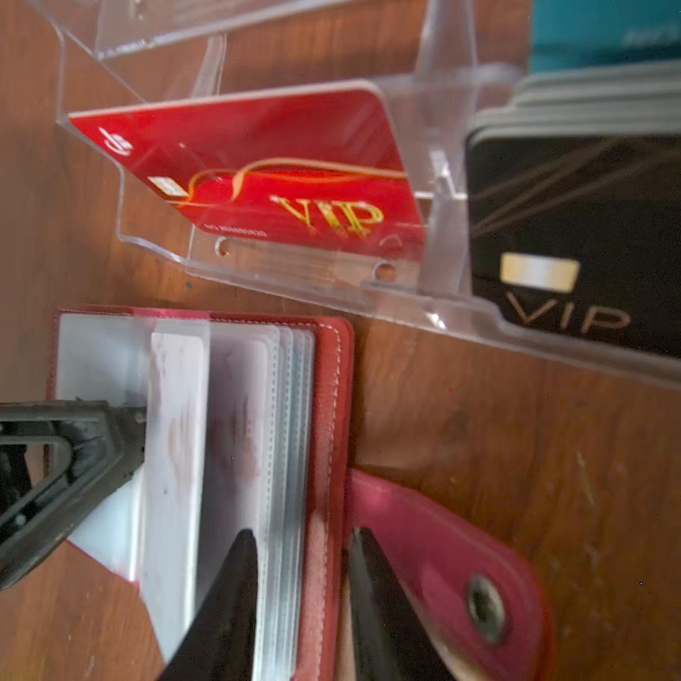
**Is it more than 0.03 m in a straight line from the gripper's fingertips to the red cover at (334, 336)? Yes or no?**
yes

**On screen, must the red VIP card at (281, 166) move down or up to reach the red cover at (334, 336)?**
down

**Does a 0.01 m forward stroke of the gripper leave the fingertips short of the red VIP card at (281, 166)? Yes or no?**
yes

